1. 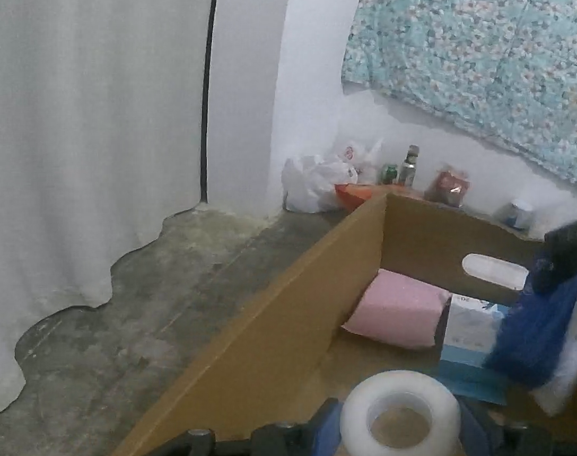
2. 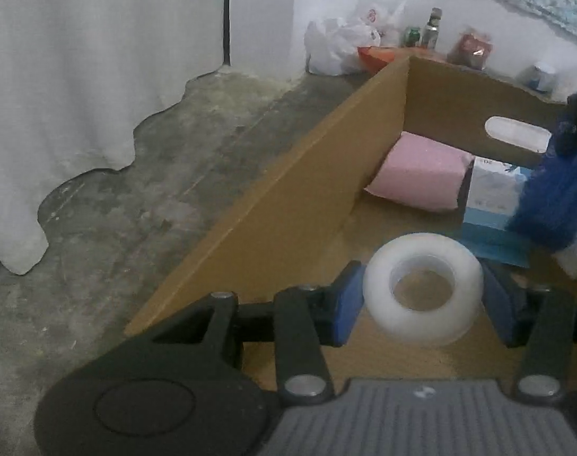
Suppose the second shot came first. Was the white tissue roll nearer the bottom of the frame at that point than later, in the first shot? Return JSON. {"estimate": "no"}
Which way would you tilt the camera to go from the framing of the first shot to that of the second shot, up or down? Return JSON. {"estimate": "down"}
